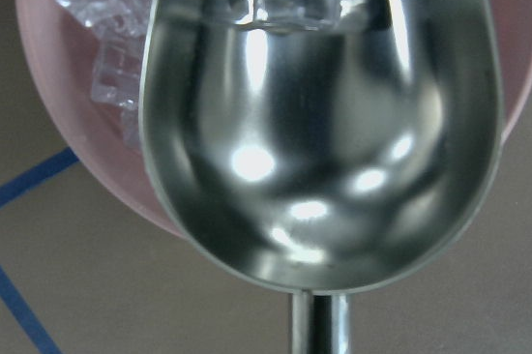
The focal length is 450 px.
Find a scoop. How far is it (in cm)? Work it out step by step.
Location: (321, 143)
Edge pixels: (154, 186), (487, 186)
Apparent size = 487 - 154 = 333 px
Physical size ≈ 10.0 cm
Distance = focal length · physical size / apparent size = 450 · 10.0 / 333 = 13.5 cm
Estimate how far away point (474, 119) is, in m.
0.142
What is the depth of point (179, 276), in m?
0.268
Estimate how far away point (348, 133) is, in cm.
14.7
